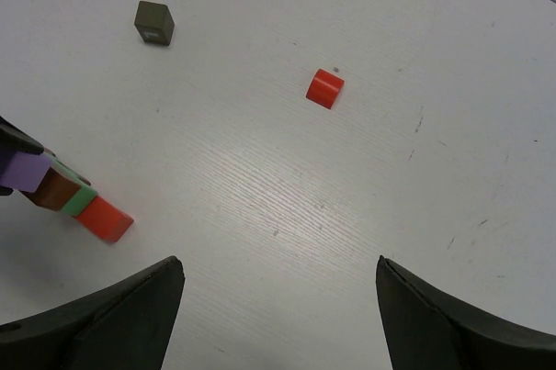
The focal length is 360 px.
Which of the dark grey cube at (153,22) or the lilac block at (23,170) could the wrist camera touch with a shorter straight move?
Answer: the lilac block
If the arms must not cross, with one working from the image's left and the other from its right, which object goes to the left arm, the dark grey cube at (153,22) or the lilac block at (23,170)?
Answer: the lilac block
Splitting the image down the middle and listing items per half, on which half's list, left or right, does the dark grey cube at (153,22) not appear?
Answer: right
